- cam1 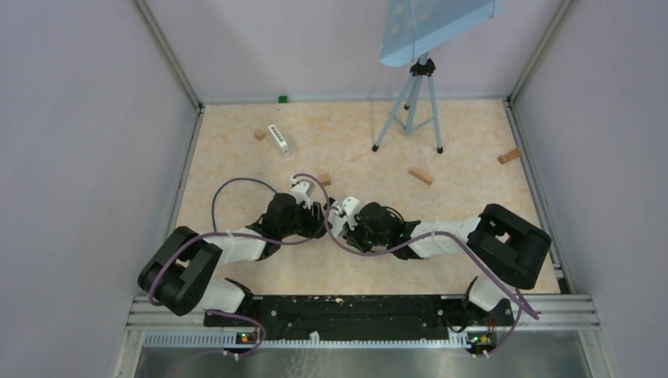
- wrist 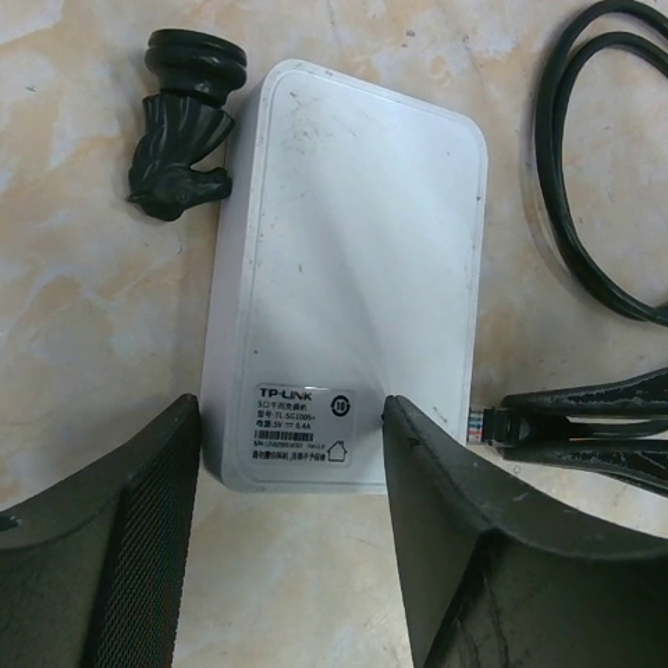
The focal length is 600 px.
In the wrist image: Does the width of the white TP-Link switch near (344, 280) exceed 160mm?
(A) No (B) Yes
A
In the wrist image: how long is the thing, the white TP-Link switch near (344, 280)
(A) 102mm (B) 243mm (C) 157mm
A
